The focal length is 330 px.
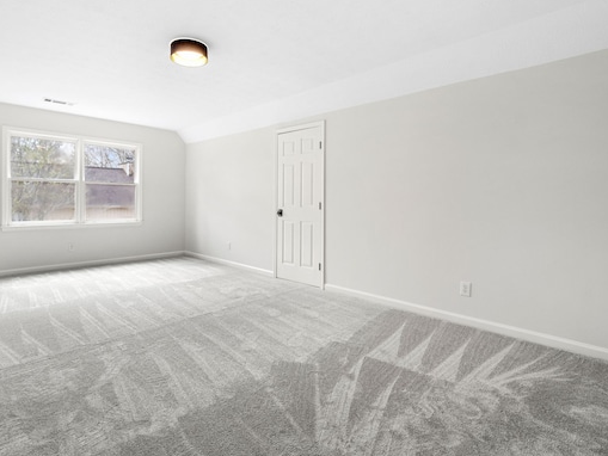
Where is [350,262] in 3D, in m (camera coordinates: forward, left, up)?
(4.15, -0.55, -0.41)

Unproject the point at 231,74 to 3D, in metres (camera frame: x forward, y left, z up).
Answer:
(3.65, 0.83, 1.74)

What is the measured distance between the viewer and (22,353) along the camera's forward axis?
238 centimetres

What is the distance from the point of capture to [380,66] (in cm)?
346

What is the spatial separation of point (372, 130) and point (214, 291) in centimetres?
275

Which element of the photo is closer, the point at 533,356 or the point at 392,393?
the point at 392,393

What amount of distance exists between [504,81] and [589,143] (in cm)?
83

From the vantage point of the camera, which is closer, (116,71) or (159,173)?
(116,71)

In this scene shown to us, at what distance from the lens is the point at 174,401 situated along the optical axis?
6.28 feet

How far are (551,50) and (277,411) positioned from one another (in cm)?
333

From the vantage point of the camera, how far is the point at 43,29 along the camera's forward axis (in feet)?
8.38

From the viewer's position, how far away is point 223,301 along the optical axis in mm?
3829

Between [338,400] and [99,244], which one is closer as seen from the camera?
[338,400]

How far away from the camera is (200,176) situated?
6.39m

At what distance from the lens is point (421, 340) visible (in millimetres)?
2922

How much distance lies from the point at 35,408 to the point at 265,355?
1.43 meters

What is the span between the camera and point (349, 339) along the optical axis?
2899 mm

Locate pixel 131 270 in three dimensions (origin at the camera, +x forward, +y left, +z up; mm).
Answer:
(5297, 2846, -694)

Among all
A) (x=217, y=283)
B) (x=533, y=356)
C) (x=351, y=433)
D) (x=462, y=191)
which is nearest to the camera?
(x=351, y=433)

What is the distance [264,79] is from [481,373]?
3.49 metres

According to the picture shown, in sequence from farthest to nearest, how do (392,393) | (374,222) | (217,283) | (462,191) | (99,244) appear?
(99,244), (217,283), (374,222), (462,191), (392,393)

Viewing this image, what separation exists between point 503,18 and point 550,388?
2.65m

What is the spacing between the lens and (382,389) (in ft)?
7.06
